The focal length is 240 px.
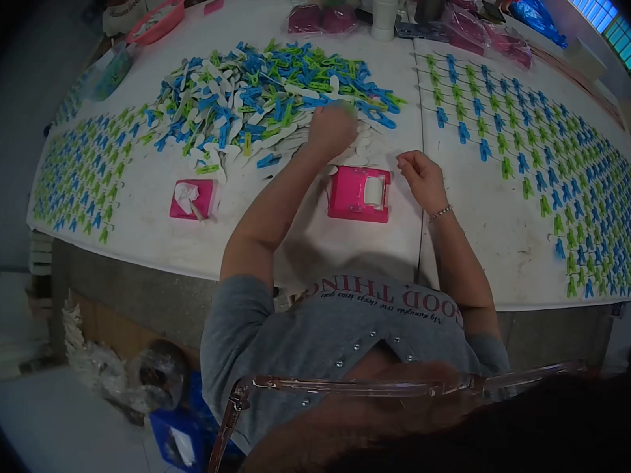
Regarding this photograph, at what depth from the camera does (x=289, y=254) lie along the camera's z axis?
1.532ft

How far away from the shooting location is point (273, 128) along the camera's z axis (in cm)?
48.8

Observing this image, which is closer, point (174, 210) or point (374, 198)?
point (374, 198)

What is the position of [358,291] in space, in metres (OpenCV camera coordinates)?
(0.053, 0.067, 0.289)

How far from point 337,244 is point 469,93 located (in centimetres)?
51.5

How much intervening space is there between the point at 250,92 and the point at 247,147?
0.131m

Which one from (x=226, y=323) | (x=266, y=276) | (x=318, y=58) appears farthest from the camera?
(x=318, y=58)

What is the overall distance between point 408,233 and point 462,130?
267 mm

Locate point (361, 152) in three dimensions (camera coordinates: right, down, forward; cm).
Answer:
(9.5, -17.5, 47.7)

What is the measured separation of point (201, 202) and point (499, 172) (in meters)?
0.678

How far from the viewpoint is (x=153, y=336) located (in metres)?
1.304

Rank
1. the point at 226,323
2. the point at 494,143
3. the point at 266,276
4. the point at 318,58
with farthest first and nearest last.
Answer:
1. the point at 318,58
2. the point at 494,143
3. the point at 266,276
4. the point at 226,323

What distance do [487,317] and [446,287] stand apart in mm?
99

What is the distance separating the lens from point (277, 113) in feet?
1.561

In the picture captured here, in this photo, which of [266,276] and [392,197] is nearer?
[266,276]

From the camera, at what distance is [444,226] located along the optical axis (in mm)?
366

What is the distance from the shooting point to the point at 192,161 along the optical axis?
1.674 ft

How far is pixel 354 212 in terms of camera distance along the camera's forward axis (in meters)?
0.433

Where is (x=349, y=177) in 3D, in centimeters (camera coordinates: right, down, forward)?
(6.3, -10.9, 43.8)

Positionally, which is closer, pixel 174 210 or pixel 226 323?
pixel 226 323

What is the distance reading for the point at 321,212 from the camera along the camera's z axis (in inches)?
18.69

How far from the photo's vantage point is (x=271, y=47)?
522 mm

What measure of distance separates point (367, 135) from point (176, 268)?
1.732 ft
